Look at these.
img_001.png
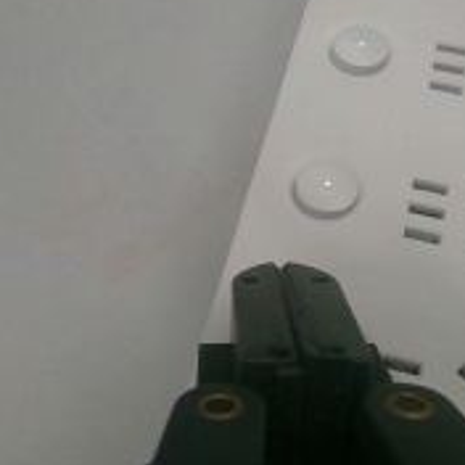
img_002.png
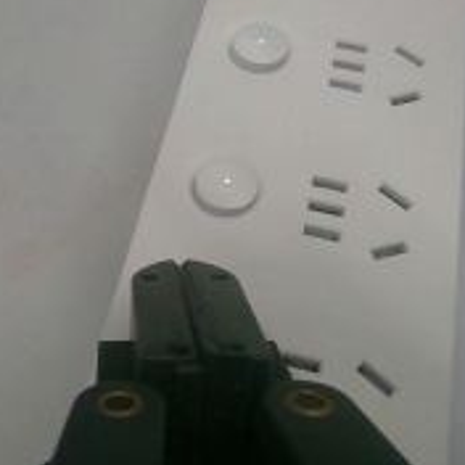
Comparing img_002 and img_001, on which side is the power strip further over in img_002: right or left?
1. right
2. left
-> 2
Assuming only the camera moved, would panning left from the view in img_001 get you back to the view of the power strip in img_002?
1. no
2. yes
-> 1
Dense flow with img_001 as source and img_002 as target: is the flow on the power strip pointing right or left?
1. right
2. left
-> 2
